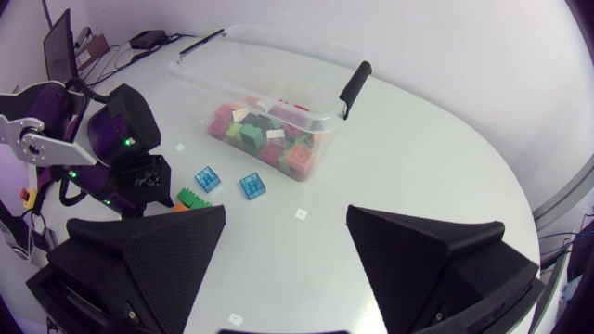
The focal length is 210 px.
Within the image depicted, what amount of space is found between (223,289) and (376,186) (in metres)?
0.30

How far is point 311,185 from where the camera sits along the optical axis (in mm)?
355

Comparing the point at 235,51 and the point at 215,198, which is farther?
the point at 235,51

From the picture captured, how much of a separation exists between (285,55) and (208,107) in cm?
16.8

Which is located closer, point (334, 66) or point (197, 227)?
point (197, 227)

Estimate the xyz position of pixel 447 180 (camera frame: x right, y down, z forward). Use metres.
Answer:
(0.338, 0.051, 0.354)

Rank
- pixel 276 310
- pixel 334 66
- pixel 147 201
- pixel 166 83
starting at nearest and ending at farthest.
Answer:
pixel 147 201
pixel 276 310
pixel 334 66
pixel 166 83

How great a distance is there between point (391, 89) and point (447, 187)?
313 mm

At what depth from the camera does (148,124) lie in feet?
0.60

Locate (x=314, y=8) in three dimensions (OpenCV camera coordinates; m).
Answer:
(0.073, -0.422, 0.494)

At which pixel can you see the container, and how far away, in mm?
(289, 43), 338 mm

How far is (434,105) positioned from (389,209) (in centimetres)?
38.7

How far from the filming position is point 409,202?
0.33 m

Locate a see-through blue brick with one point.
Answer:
(206,179)

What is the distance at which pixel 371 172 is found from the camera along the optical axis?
1.211 ft

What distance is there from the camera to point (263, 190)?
0.33 meters

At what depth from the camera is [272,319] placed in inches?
9.01

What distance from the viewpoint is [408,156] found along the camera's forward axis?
390mm

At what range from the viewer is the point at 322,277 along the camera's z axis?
26.6 cm
